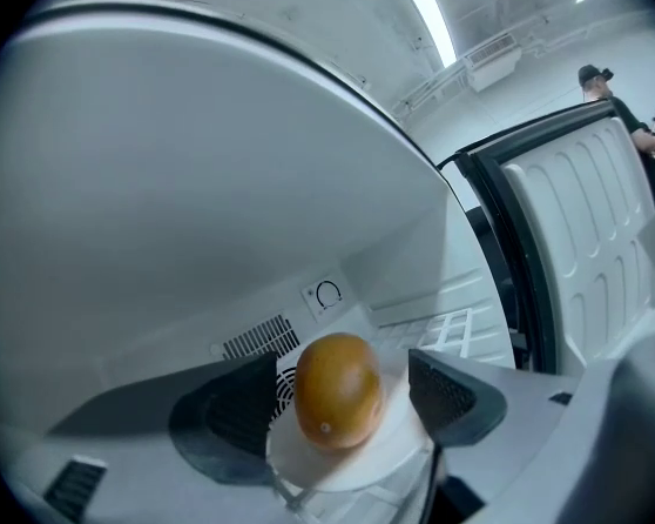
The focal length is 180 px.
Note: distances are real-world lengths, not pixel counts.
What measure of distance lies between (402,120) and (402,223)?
165.93 inches

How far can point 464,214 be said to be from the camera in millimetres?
170

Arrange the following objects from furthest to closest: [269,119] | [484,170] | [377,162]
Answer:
[484,170] → [377,162] → [269,119]

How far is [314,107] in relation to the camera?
3.5cm

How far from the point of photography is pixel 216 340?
172 millimetres

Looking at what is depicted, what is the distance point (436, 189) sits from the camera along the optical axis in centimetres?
15.8

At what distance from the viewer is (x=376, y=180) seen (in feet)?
0.282

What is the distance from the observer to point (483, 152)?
13.5 centimetres

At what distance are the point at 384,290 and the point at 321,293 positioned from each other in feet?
0.336

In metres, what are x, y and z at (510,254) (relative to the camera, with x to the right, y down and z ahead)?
(0.208, -0.009, 0.142)

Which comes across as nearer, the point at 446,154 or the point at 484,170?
the point at 484,170

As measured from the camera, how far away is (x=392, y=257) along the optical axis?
0.811ft

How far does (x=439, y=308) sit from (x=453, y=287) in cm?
3.8

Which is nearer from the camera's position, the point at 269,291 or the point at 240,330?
the point at 240,330

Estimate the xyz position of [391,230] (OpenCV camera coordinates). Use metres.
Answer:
(0.089, -0.044, 0.234)

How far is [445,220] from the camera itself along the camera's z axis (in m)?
0.184

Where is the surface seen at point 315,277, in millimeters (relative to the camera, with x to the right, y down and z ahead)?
(-20, 25, 282)

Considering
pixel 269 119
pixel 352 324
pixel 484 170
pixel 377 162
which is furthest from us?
pixel 352 324

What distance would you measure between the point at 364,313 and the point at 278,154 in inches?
11.83

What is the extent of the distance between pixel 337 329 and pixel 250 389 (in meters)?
0.226

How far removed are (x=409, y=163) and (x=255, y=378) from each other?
126 millimetres

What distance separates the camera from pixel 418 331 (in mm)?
210

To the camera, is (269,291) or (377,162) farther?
(269,291)
